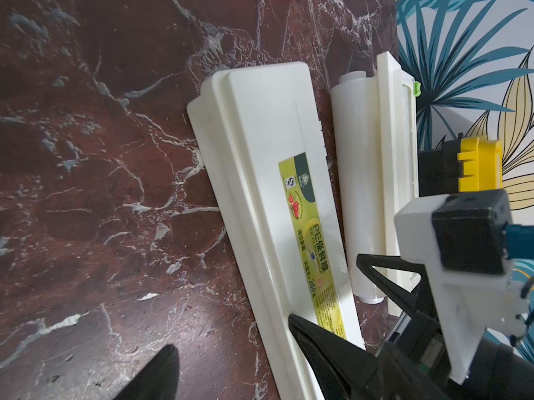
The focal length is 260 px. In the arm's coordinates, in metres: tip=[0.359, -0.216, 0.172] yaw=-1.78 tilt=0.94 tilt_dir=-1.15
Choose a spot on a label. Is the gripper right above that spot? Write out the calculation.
Label: at (294, 167)
Going straight down, the gripper lands at: (132, 283)
Offset right in the picture ~ 0.085 m
Offset up in the picture ~ 0.083 m
Picture right, in the arm's axes = (cos(yaw), sin(yaw)) = (cos(-1.78), sin(-1.78)) = (-0.208, -0.978)
Picture up, in the arm's axes = (-sin(yaw), cos(yaw)) = (0.978, -0.208)
Move = offset right * picture right + offset up * picture up = 0.085 * (-0.208, -0.978) + 0.083 * (0.978, -0.208) = (0.063, -0.100) m
Target = tip + move = (0.359, -0.216) + (0.063, -0.100) = (0.422, -0.316) m
Length of the move = sqrt(0.063**2 + (-0.100)**2) = 0.118 m
Lined up (within 0.02 m)? 0.118 >= 0.02, so no
